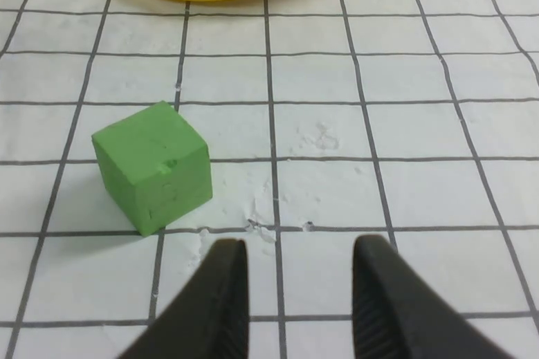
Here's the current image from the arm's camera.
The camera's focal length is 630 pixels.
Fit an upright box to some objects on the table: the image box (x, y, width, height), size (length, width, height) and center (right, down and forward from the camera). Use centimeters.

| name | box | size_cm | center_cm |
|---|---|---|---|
| green cube | [92, 102, 120, 134] | [3.6, 3.3, 3.7] | [-4.8, -0.2, 26.1] |

